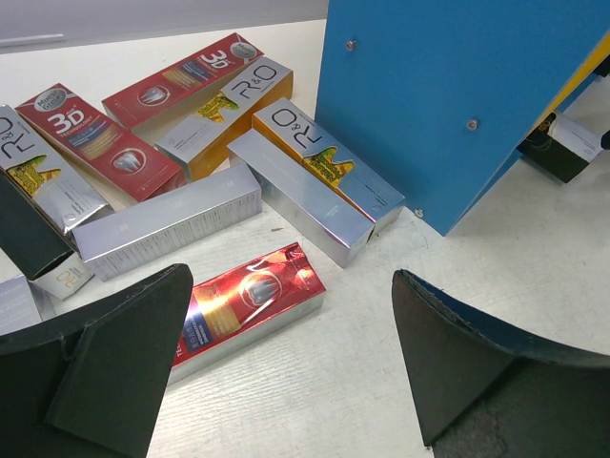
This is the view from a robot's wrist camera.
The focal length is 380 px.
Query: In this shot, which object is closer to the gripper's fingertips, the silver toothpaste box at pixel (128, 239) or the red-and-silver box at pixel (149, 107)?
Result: The silver toothpaste box.
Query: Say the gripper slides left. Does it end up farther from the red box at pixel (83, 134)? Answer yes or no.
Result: No.
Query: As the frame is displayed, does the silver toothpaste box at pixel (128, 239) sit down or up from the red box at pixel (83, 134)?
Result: Down.
